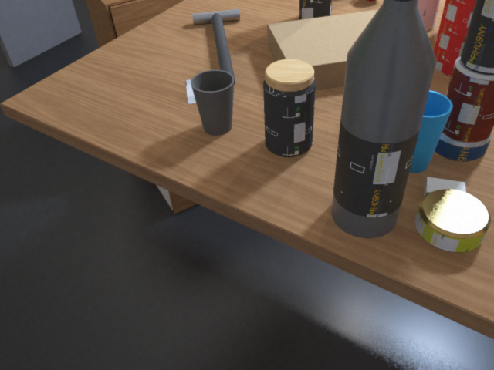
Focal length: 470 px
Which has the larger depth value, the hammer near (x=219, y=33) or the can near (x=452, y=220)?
The hammer

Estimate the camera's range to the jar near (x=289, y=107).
About 66.2 centimeters

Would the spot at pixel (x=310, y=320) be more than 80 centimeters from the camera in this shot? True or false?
True

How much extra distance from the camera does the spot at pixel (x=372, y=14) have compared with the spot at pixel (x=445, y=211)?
About 39.3 centimeters

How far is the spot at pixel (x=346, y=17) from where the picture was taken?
About 97.3 centimeters

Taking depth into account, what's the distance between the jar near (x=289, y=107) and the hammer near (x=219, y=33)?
About 42.7 centimeters

